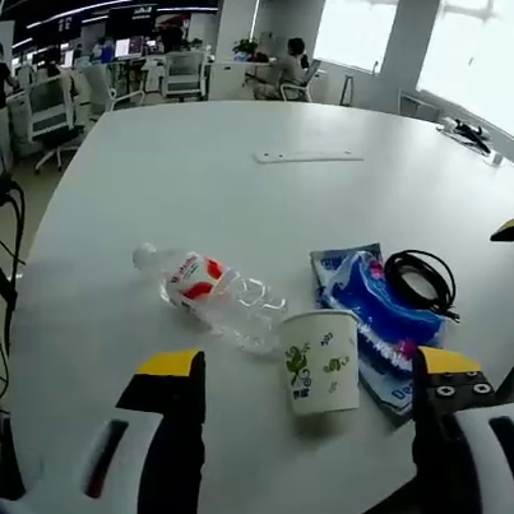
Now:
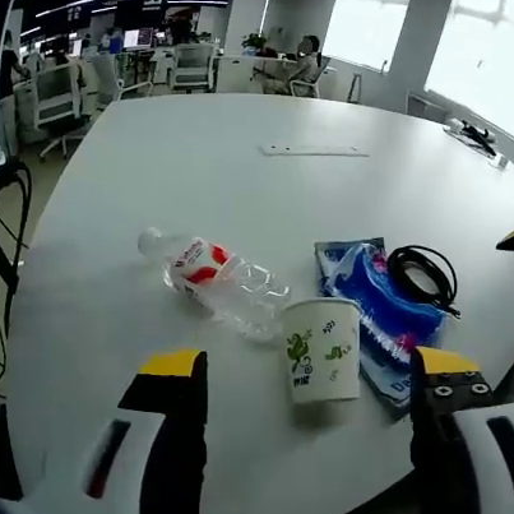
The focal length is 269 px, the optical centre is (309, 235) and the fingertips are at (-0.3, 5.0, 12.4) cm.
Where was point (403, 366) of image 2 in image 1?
[404, 373]
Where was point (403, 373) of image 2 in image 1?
[404, 379]
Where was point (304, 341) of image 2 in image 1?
[302, 353]
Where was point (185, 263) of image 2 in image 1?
[180, 279]
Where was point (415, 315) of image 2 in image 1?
[413, 322]
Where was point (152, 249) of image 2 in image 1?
[147, 264]
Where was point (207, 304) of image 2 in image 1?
[204, 318]
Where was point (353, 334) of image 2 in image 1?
[351, 345]
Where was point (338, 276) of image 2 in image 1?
[335, 285]
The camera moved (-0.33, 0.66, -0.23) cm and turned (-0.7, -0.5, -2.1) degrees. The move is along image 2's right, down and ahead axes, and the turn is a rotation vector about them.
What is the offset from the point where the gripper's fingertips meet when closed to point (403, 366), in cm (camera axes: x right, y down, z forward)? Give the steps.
Same point in image 1: (404, 373)
Lens distortion: too large to triangulate
Estimated depth ≈ 22.7 cm
Right of the camera ≈ 9.2 cm
Down from the camera ≈ 12.7 cm
From the fingertips = (right, down, depth) - fingertips = (9.2, 12.7, 22.7) - (-0.3, 5.0, 12.4) = (9.5, 7.7, 10.3) cm
Would the fingertips close on that exact spot? no
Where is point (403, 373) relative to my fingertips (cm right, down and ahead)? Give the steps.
Same point in image 1: (404, 379)
Lens distortion: too large to triangulate
Estimated depth ≈ 22.4 cm
Right of the camera ≈ 9.1 cm
Down from the camera ≈ 13.3 cm
From the fingertips = (right, down, depth) - fingertips = (9.1, 13.3, 22.4) - (-0.3, 5.0, 12.4) = (9.4, 8.3, 10.0) cm
Would the fingertips close on that exact spot? no
